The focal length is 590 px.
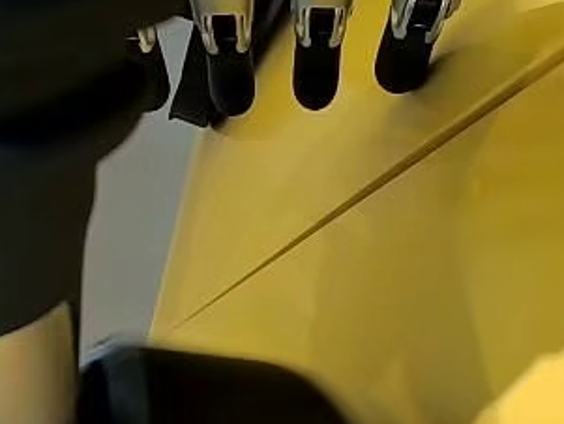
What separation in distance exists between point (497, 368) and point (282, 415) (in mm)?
47

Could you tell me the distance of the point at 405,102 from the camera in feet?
0.644

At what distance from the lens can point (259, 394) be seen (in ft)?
0.434

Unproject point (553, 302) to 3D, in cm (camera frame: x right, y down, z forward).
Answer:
(5.3, 1.8, 11.6)

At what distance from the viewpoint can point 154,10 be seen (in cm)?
6.3

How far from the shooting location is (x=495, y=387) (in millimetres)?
125

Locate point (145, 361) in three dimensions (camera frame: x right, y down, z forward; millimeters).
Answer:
(-30, 33, 132)

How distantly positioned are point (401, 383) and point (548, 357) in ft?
0.164

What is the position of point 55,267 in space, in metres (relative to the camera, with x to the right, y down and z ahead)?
(-0.027, 0.006, 0.070)

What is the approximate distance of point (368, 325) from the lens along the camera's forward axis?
181 mm

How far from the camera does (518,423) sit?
116mm

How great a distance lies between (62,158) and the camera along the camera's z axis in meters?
0.060

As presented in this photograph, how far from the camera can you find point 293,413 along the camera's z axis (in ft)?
0.428

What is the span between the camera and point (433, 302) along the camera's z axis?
154 millimetres
